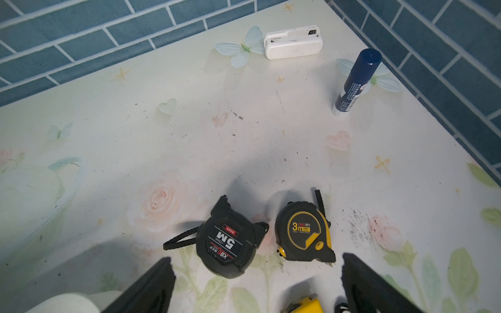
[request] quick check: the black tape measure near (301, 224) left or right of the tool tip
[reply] Right
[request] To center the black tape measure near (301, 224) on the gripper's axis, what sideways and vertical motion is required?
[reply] Right 0.055 m, then down 0.062 m
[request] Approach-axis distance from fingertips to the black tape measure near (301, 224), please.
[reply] Approximately 0.090 m
